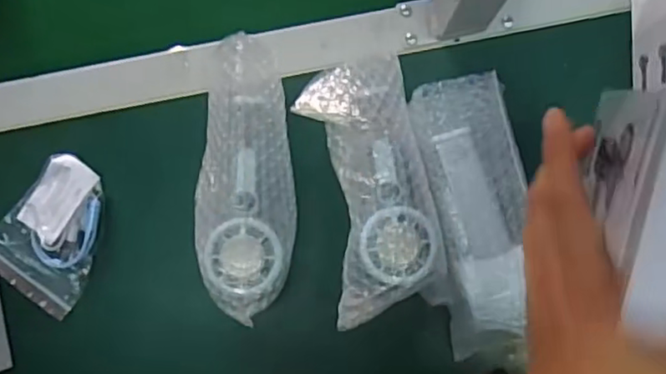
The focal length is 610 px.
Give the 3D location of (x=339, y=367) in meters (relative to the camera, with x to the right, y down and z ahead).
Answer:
(0.007, 0.178, 0.605)

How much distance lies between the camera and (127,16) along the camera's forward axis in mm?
615

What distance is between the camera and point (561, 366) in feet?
0.973

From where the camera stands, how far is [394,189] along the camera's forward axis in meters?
0.441

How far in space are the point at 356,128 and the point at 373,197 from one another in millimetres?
50

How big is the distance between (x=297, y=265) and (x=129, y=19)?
0.979ft

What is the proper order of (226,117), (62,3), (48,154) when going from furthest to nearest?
(62,3), (48,154), (226,117)

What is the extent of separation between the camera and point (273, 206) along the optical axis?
456 millimetres

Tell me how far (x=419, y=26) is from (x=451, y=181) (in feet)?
0.480

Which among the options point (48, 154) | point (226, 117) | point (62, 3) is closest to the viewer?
point (226, 117)

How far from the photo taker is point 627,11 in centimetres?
50.9

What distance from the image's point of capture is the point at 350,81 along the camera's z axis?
455 mm

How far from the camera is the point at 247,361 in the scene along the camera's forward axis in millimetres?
576

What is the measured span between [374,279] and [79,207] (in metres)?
0.249

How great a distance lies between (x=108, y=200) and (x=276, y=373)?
22.6 centimetres

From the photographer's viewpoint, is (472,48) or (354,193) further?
(472,48)

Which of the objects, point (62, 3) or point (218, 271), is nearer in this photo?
point (218, 271)

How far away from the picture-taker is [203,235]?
1.489ft

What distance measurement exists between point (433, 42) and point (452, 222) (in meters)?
0.162

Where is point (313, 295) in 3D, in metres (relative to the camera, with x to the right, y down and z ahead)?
(-0.019, 0.105, 0.596)

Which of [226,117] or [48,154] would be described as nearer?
[226,117]

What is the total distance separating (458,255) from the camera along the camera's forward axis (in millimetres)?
454

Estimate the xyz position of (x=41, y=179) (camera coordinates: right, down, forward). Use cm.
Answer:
(-23.9, -0.6, 50.6)
